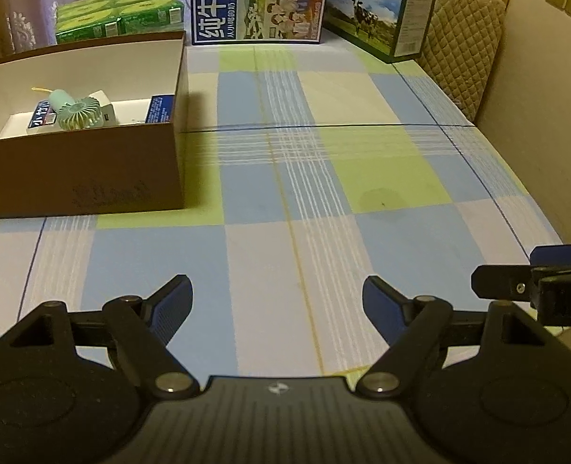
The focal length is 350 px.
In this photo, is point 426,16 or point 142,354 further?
point 426,16

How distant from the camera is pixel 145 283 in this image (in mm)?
327

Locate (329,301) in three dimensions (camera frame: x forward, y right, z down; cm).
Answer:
(33.7, 4.2, 6.7)

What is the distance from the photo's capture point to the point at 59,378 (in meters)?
0.056

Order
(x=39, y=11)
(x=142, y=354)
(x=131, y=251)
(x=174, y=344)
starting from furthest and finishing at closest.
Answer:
(x=39, y=11) > (x=131, y=251) > (x=174, y=344) > (x=142, y=354)

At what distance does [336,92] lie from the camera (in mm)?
582

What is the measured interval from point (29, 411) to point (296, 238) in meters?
0.342

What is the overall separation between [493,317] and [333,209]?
0.335m

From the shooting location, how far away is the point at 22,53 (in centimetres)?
38.8

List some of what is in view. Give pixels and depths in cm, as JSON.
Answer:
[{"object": "green shrink-wrapped pack", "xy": [118, 13], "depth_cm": 53.6}, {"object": "mint handheld fan", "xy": [79, 113], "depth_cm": 38.1}, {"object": "small blue-and-white carton", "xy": [40, 117], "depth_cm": 42.1}, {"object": "brown open box", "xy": [55, 173], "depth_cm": 30.9}, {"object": "checked tablecloth", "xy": [334, 160], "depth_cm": 46.8}]

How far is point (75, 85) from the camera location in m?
0.462

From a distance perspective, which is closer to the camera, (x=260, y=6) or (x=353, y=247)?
(x=353, y=247)

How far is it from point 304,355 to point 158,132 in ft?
0.791

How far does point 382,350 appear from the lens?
1.007ft

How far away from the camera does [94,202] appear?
35.3 centimetres

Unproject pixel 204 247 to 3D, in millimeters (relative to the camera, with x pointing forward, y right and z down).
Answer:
(362, -84, 16)

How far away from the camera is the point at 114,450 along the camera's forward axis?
0.142 feet

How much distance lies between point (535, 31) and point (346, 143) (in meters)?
0.849
